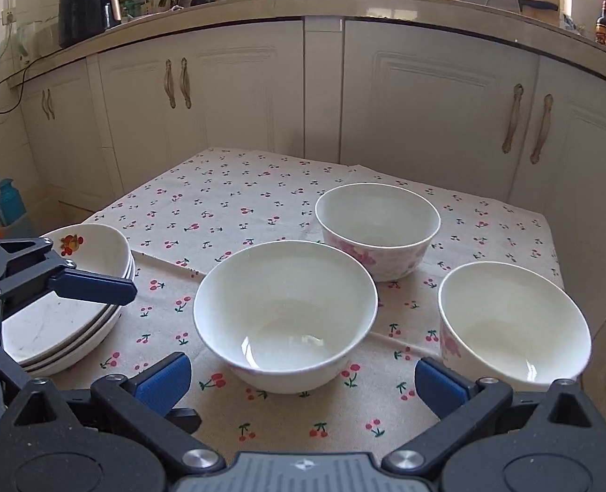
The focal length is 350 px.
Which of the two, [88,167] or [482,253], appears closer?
[482,253]

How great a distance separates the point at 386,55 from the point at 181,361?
0.67 meters

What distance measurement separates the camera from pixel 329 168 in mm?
506

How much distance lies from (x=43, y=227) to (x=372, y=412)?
5.879ft

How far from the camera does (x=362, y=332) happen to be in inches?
7.18

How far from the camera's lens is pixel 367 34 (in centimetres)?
59.1

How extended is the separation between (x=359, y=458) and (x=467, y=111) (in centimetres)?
68.7

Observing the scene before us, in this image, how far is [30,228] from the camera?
130.9cm

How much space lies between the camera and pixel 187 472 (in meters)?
0.05

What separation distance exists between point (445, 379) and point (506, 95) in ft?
2.10

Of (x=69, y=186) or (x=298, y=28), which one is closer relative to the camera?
(x=298, y=28)

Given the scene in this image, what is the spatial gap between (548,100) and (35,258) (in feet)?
2.44

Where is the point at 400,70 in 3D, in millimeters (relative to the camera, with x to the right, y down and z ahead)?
(188, -347, 605)

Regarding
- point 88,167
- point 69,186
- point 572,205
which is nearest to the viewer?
point 572,205

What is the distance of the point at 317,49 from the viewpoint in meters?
0.65

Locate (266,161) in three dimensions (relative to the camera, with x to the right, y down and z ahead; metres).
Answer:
(-0.057, -0.132, 0.534)

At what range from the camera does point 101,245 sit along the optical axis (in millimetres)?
305

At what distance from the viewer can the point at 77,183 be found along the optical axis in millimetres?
1333

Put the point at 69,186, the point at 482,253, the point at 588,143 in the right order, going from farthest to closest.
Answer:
1. the point at 69,186
2. the point at 588,143
3. the point at 482,253

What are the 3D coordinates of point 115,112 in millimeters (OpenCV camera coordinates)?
(-627, -463, 997)

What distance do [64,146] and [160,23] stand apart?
2.839ft

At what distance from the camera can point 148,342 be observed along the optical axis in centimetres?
24.4

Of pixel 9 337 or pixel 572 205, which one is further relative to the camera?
pixel 572 205
